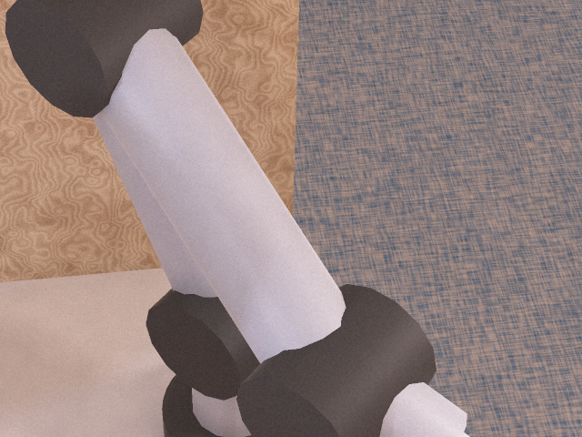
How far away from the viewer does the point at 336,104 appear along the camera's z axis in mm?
2491

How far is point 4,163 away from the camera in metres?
1.052

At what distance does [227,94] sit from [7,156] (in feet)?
0.551

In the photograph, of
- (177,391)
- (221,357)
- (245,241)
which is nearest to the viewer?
(245,241)

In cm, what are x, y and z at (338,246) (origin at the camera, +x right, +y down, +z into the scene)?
(7.5, 4.4, 226.0)

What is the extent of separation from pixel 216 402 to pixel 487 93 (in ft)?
5.348

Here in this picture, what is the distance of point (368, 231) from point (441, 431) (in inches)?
58.61

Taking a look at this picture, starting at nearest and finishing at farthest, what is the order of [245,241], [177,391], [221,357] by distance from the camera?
[245,241] < [221,357] < [177,391]

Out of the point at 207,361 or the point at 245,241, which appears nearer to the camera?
the point at 245,241

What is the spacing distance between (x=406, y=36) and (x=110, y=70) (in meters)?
1.862

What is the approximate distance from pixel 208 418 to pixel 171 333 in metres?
0.095

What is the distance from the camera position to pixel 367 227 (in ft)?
7.514

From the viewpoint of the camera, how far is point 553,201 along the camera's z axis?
233.8cm

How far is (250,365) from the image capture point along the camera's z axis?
0.914 m

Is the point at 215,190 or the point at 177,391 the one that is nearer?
the point at 215,190

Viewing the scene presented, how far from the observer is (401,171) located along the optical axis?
2379 mm

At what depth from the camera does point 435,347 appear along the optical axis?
212.4 centimetres

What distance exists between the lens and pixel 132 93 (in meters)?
0.811

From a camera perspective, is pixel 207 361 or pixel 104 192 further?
pixel 104 192

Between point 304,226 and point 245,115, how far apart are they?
1.243 meters

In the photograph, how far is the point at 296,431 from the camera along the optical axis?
790 mm

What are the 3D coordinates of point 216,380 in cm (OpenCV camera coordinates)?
(-4.8, 10.5, 92.9)

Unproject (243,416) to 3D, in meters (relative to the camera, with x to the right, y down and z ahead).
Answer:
(-0.027, 0.113, 0.818)
